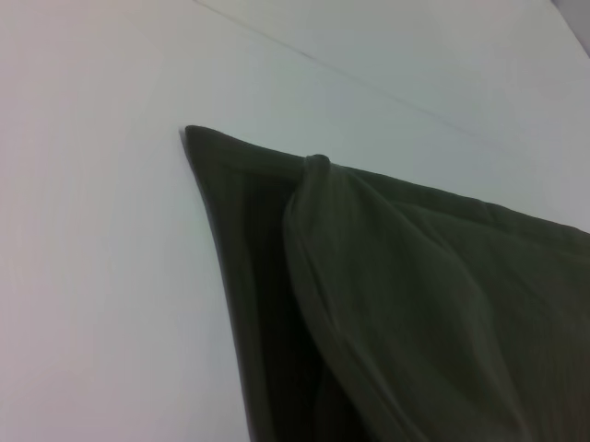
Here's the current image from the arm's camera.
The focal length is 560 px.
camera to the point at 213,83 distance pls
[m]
approximately 0.313 m
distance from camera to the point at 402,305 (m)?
approximately 0.299 m
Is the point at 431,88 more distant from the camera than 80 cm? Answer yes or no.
no
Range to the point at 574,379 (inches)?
approximately 14.4 in
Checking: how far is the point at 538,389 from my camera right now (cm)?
approximately 33.6 cm
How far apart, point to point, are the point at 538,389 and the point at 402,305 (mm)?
approximately 110 mm
